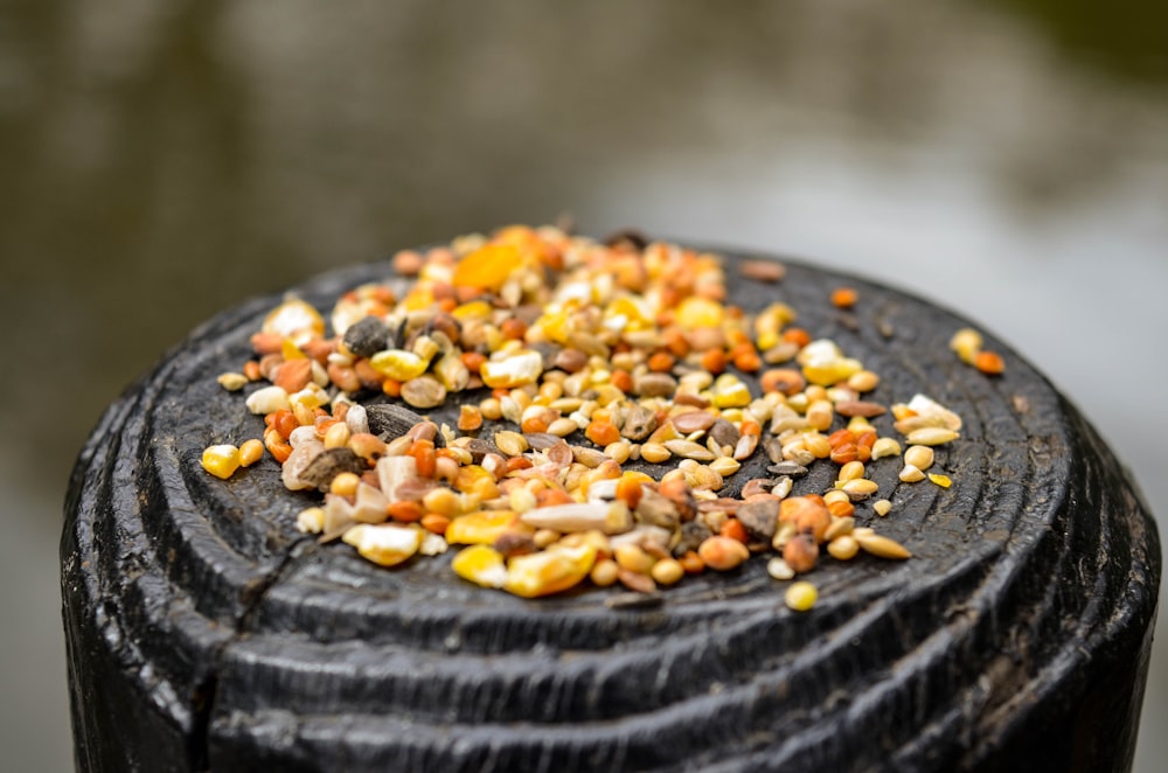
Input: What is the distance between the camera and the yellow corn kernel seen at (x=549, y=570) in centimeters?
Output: 15.7
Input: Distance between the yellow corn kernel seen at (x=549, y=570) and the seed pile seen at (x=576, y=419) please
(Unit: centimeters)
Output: 3.4
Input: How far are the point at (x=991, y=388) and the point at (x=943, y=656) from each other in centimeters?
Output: 5.3
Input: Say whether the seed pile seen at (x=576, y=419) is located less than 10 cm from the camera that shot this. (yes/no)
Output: no
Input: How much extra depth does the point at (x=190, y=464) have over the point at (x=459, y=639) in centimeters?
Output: 2.3
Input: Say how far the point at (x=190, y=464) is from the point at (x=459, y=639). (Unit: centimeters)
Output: 4.1
